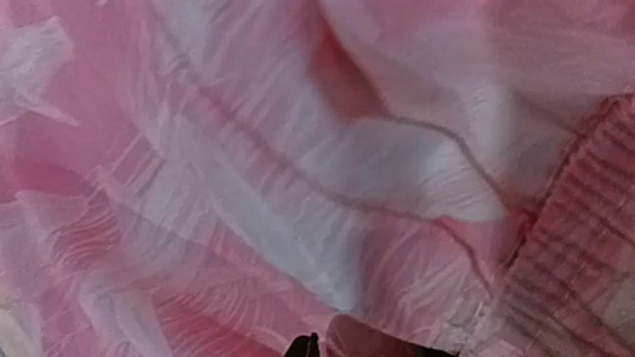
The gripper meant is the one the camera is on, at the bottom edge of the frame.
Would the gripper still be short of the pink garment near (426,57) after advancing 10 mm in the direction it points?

yes

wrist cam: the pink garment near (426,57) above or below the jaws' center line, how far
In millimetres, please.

up by 58

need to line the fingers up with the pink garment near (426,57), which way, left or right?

right

